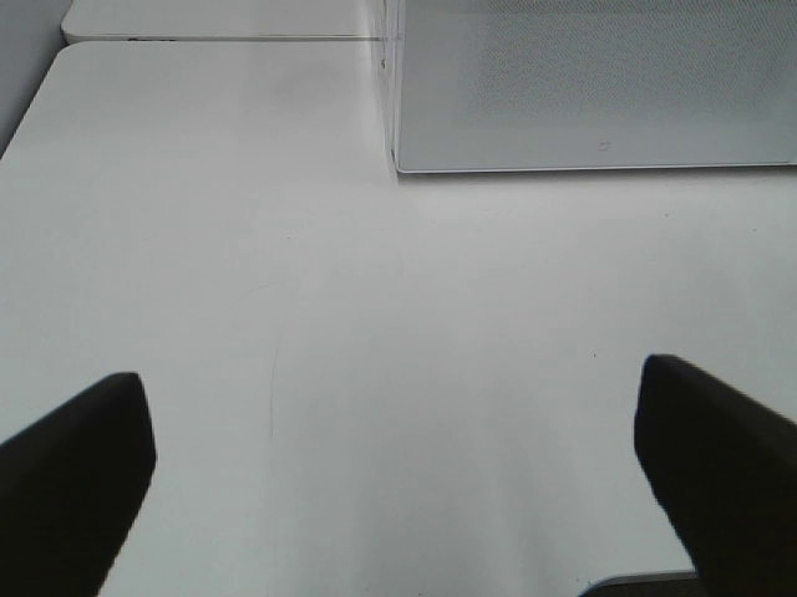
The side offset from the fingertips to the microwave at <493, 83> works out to 8.0cm right.
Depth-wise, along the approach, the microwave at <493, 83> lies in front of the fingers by 38.6cm.
